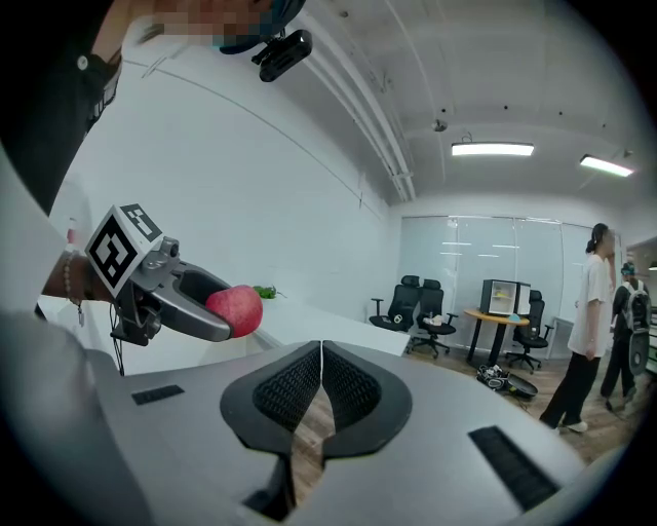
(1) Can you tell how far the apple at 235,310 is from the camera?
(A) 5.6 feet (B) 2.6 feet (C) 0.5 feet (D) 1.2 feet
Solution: (C) 0.5 feet
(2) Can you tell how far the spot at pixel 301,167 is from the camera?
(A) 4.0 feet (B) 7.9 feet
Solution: (A) 4.0 feet
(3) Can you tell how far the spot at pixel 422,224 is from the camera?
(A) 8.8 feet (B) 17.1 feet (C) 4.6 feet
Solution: (A) 8.8 feet
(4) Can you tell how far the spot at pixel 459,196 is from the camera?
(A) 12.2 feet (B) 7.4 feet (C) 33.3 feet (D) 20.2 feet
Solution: (B) 7.4 feet
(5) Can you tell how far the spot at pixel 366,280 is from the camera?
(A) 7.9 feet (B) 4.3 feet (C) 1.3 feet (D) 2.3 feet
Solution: (A) 7.9 feet
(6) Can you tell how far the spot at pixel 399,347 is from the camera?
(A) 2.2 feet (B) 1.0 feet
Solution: (A) 2.2 feet
